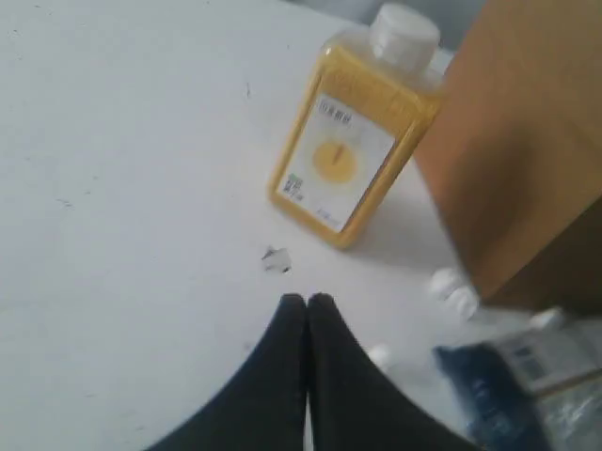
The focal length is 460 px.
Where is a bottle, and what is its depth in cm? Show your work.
Location: (372, 98)
Edges: (309, 87), (412, 151)
Size in the image = sqrt((412 - 309)^2 + (151 - 87)^2) = 121 px
Physical size ≈ 7.5 cm
Distance = focal length * physical size / size in the image = 460 * 7.5 / 121 = 28.5 cm
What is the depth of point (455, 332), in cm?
33.3
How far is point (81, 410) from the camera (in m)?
0.213
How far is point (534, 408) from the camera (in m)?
0.277
